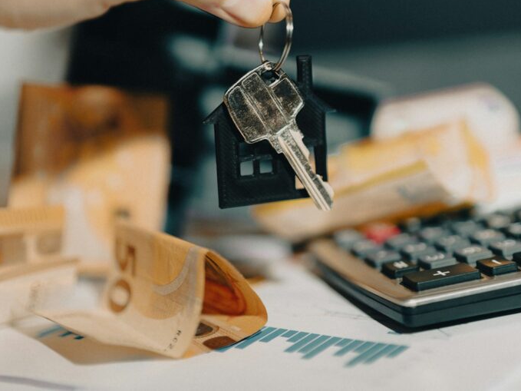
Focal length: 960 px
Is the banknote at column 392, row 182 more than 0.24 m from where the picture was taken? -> yes
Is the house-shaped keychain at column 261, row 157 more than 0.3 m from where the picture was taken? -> yes
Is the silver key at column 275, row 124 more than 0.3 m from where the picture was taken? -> yes
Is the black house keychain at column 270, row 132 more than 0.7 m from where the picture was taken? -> no
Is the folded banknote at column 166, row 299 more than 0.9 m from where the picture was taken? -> no
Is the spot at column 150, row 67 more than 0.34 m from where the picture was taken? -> yes
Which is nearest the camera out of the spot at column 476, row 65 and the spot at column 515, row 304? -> spot at column 515, row 304
